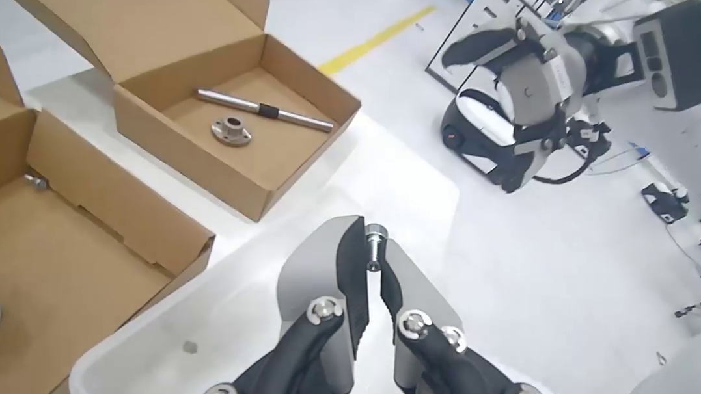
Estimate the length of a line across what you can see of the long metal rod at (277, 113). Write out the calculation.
Actual size: about 23.5 cm
Edges: (196, 93), (332, 127)
Size in pixels = sqrt((332 - 196)^2 + (127 - 93)^2) = 140 px
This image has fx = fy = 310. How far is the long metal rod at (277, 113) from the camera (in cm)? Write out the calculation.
Depth = focal length * actual size / size in pixels = 310 * 23.5 / 140 = 52.0 cm
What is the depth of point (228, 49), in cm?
49.1
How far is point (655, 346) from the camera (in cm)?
261.6
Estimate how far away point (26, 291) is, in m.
0.261
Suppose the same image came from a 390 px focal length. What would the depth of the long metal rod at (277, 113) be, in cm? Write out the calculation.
Depth = focal length * actual size / size in pixels = 390 * 23.5 / 140 = 65.5 cm
